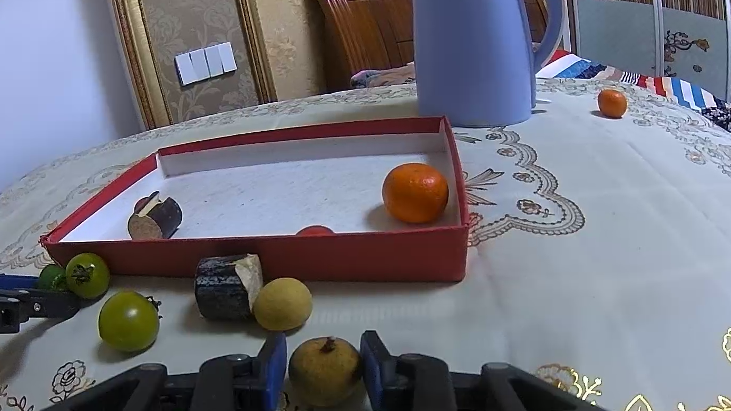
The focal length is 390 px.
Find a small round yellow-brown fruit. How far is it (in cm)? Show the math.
Location: (282, 306)
Opposite edges: (253, 304), (311, 304)
Apparent span = 311 - 253 = 58 px
Real span ≈ 2.9 cm
Distance = focal length · real span / apparent span = 390 · 2.9 / 58 = 19.5 cm
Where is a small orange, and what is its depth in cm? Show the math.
Location: (413, 187)
Opposite edges: (382, 193), (448, 193)
Apparent span = 448 - 382 = 66 px
Real span ≈ 4.3 cm
Distance = focal length · real span / apparent span = 390 · 4.3 / 66 = 25.4 cm
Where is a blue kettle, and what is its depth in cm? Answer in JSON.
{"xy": [478, 66], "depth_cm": 38.4}
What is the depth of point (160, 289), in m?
0.244
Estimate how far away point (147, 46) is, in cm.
88.3
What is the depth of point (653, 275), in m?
0.164
